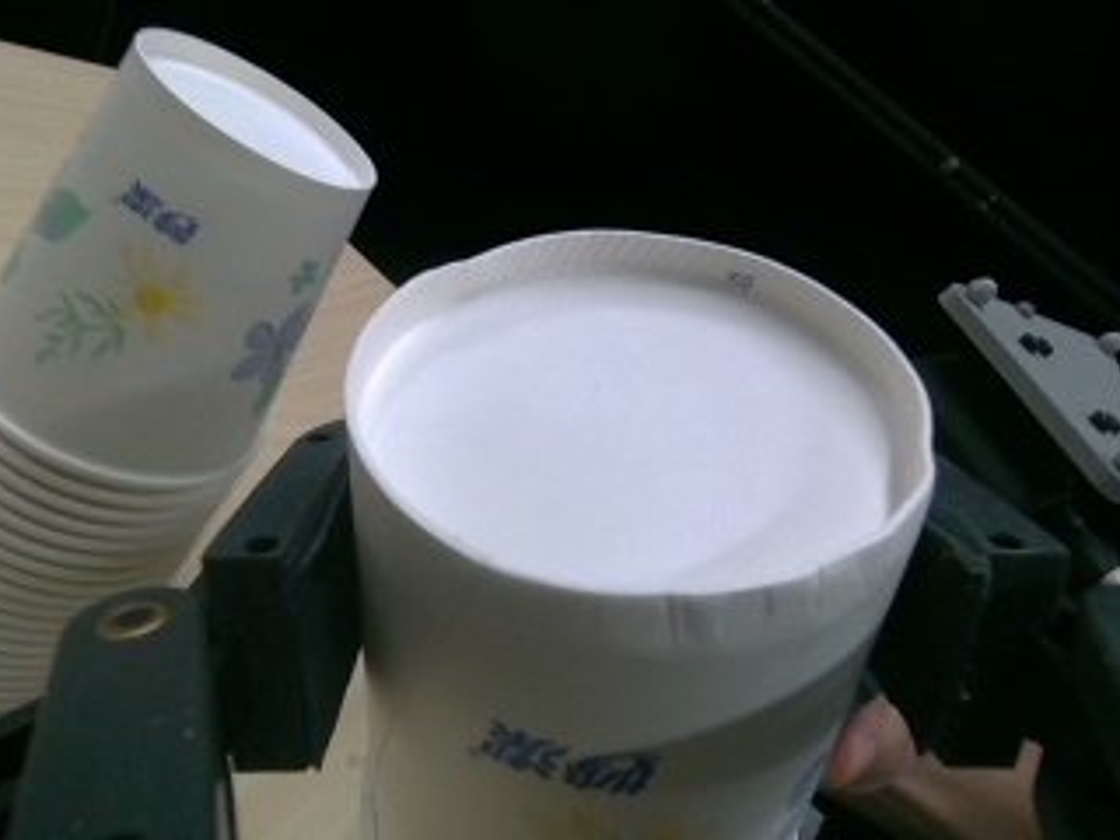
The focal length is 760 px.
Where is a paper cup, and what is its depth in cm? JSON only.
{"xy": [642, 421], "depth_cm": 7.6}
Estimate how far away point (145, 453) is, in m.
0.17
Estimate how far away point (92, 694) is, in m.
0.06
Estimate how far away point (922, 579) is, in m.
0.08
